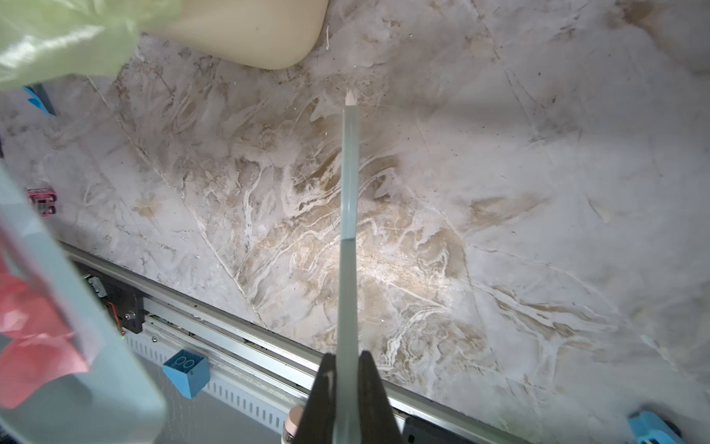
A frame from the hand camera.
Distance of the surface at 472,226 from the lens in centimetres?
Approx. 22.9 centimeters
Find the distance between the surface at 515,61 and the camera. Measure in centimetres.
Approx. 19.5 centimeters
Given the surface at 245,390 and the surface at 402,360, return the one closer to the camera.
The surface at 402,360
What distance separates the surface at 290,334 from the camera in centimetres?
Approx. 32.0 centimeters
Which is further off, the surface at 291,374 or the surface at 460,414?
The surface at 291,374
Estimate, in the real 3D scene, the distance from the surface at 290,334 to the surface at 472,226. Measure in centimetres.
Approx. 23.7 centimeters
